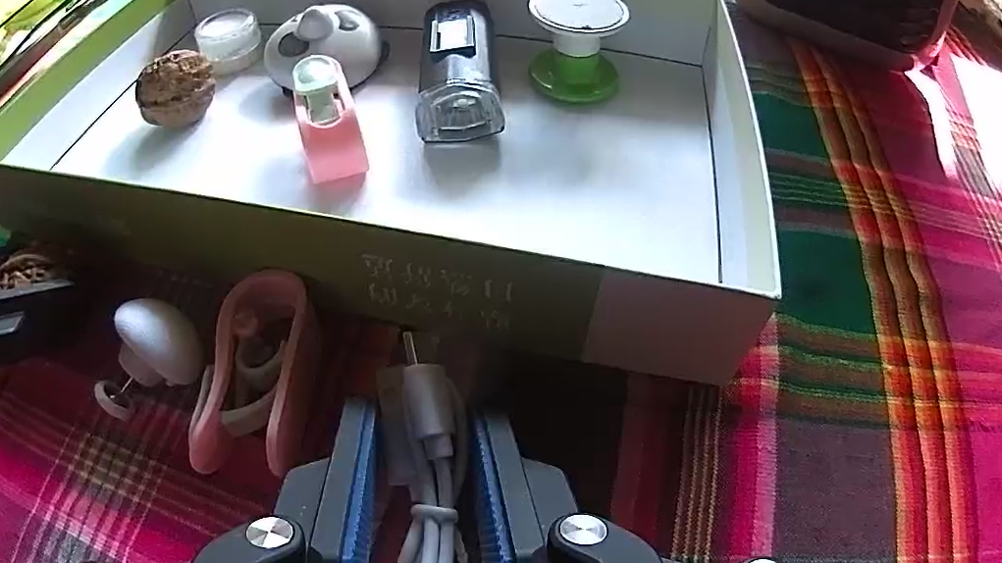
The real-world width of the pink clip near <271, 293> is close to 23 mm.
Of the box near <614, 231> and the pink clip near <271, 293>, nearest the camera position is the pink clip.
